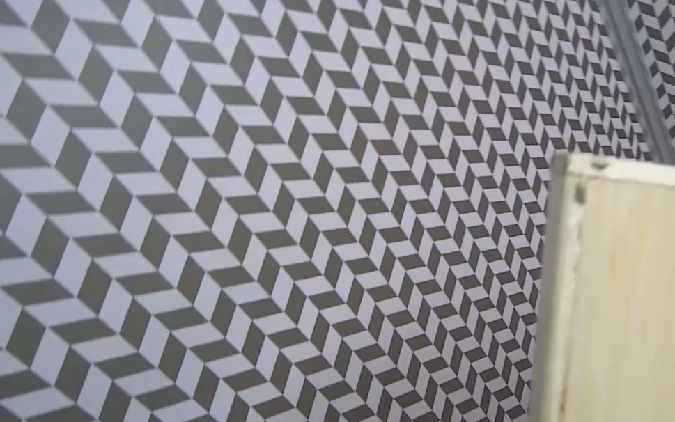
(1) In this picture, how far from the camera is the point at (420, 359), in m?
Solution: 0.592 metres.
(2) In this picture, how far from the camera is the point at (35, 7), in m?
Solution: 0.411 metres.
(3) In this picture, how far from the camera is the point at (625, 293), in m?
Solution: 0.067 metres.
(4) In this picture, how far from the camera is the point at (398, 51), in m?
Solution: 0.539 metres.
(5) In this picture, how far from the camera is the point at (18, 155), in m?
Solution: 0.420 metres.
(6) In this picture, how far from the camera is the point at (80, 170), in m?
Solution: 0.436 metres.
